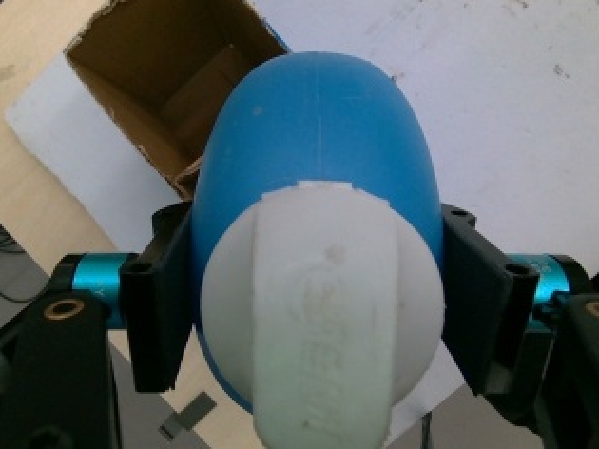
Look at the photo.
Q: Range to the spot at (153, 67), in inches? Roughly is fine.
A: Roughly 13in.
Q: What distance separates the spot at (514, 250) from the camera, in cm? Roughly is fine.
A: Roughly 39cm.
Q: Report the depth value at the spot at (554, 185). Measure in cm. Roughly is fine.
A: Roughly 39cm.
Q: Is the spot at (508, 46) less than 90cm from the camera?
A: Yes.
